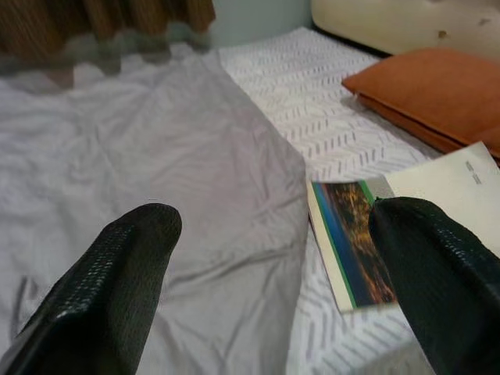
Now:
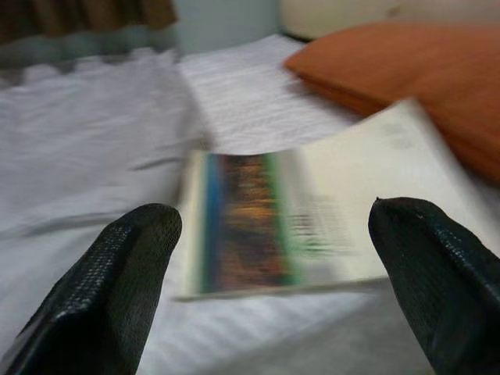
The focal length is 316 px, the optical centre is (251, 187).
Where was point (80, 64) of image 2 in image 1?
[125, 64]
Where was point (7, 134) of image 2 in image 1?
[102, 153]
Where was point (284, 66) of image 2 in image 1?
[344, 85]
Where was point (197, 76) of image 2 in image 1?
[245, 80]
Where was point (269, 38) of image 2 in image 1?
[298, 32]
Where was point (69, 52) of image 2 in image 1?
[110, 51]
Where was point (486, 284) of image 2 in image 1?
on the gripper
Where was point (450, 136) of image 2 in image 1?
out of view
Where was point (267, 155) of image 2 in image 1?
[359, 182]
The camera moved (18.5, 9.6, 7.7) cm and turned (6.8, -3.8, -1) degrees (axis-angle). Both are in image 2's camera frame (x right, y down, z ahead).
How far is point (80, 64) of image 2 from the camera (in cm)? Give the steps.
In image 1: (125, 64)
Lens distortion: small
Corrected for the turn = (125, 64) rotated by (-6.8, 3.8, 1) degrees = (155, 106)
Parallax in x = 155 - 80 = 75 px
Pixels from centre = 155 - 251 = -96 px
Depth = (focal length × move right - pixels from centre × move ahead) / parallax = (316 × 18.5 - (-96) × 7.7) / 75 = (5846 - (-739.2)) / 75 = 6585.2 / 75 = 87.8 cm
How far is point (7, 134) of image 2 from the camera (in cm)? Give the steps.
In image 1: (102, 153)
Lens distortion: small
Corrected for the turn = (102, 153) rotated by (-6.8, 3.8, 1) degrees = (128, 189)
Parallax in x = 128 - 7 = 121 px
Pixels from centre = 128 - 251 = -123 px
Depth = (focal length × move right - pixels from centre × move ahead) / parallax = (316 × 18.5 - (-123) × 7.7) / 121 = (5846 - (-947.1)) / 121 = 6793.1 / 121 = 56.1 cm
